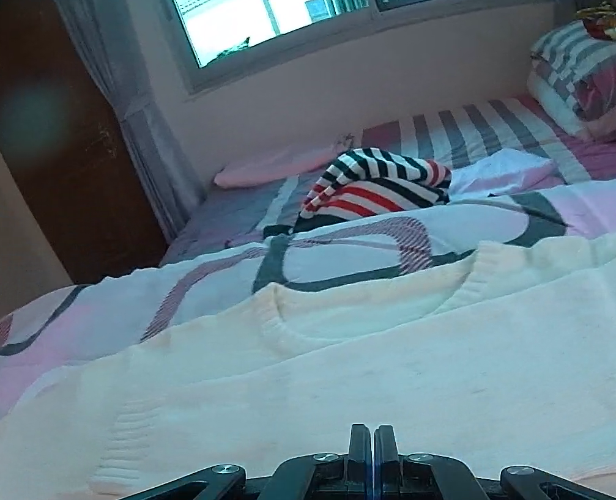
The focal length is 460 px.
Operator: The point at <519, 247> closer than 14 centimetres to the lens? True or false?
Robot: False
